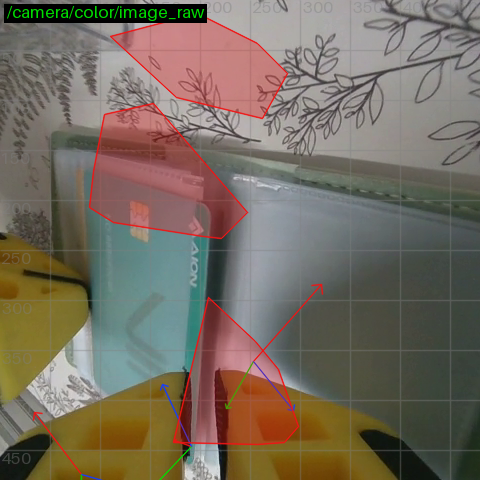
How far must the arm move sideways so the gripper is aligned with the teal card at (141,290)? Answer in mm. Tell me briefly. Close to 19 millimeters to the left.
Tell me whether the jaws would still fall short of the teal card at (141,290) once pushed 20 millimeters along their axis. Yes.
